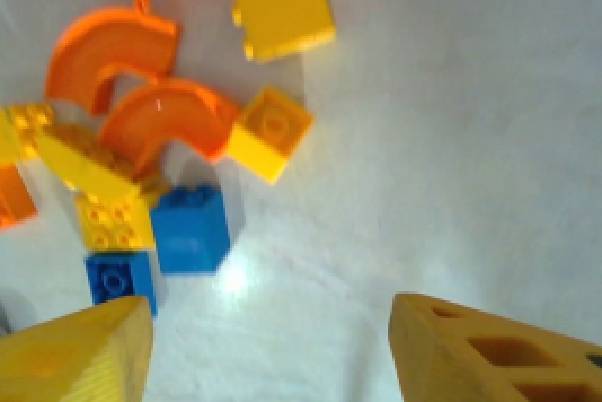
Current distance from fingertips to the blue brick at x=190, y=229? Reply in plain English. Roughly 5.1 inches.
